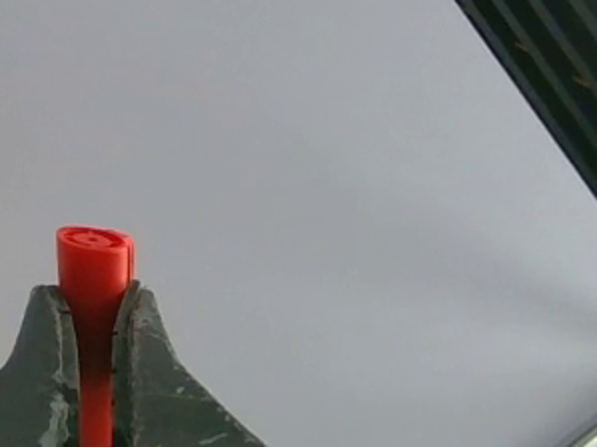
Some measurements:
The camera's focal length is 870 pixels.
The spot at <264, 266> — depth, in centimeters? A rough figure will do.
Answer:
88 centimeters
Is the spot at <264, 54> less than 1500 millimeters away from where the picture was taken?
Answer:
yes
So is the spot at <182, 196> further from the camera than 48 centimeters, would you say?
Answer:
yes
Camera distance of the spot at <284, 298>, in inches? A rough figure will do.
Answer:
35 inches
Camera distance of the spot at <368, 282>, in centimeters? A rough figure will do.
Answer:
90 centimeters
